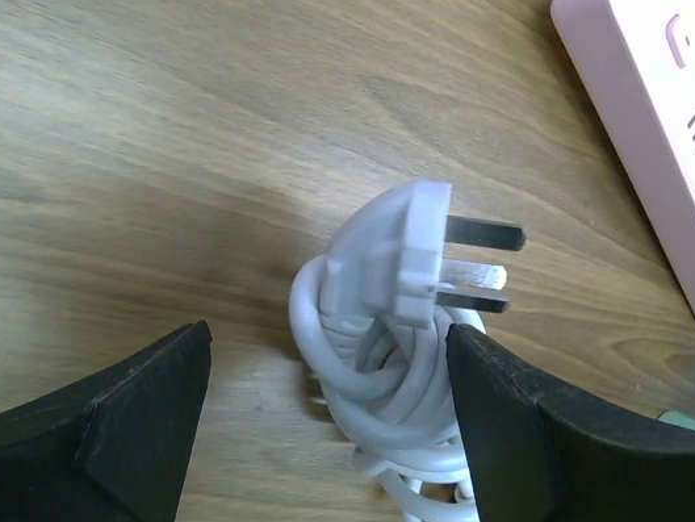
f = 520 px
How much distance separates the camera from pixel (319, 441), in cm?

18.9

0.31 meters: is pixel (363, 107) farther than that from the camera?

no

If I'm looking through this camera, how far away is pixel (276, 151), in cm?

16.9

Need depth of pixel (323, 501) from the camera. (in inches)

7.6

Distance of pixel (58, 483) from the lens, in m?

0.072

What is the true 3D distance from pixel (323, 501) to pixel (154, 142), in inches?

5.6

